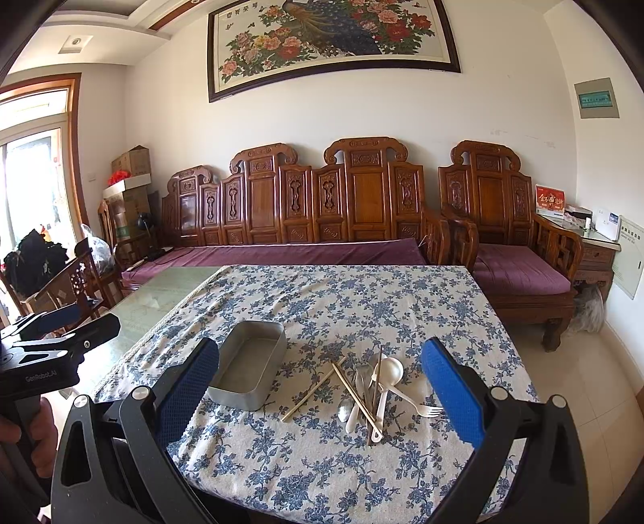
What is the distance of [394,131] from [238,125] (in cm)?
110.6

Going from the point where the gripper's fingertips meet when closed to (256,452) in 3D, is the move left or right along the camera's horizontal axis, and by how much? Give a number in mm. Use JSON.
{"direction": "left", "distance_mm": 103}

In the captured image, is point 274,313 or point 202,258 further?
point 202,258

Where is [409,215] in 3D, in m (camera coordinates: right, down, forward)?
(0.541, -0.343, 1.408)

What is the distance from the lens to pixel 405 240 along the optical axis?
1411 mm

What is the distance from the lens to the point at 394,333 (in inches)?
21.66

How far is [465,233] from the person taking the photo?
3.099 ft

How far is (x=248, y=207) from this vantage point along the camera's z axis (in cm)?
166.1

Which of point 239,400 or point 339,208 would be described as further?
point 339,208

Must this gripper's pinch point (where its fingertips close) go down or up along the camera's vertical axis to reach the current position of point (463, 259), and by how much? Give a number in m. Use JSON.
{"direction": "up", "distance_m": 0.091}

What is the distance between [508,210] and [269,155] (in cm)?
162.8

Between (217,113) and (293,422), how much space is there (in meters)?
2.012

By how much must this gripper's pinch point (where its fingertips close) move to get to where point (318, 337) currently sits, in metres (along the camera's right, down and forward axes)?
(-0.005, 0.117, 0.443)

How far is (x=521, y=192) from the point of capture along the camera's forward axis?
45.62 inches

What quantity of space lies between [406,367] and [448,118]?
5.025 ft

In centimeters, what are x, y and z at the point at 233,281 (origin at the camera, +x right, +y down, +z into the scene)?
(-32.3, 3.5, 88.3)

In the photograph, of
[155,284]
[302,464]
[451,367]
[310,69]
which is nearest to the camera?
[451,367]

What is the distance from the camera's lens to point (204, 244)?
1813 mm

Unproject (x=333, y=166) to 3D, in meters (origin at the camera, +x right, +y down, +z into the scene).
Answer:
(0.082, -0.665, 1.466)

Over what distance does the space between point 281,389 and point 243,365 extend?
11.6cm

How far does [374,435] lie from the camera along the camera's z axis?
12.50 inches

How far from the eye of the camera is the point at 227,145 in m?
1.597

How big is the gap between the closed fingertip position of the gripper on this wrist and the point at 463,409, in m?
0.080

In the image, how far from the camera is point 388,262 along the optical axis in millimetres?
1173

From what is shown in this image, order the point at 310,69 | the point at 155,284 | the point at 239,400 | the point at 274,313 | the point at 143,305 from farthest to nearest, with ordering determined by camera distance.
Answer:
the point at 310,69 → the point at 155,284 → the point at 143,305 → the point at 274,313 → the point at 239,400

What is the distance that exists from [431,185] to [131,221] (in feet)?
7.601

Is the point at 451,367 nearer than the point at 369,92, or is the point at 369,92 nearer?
the point at 451,367
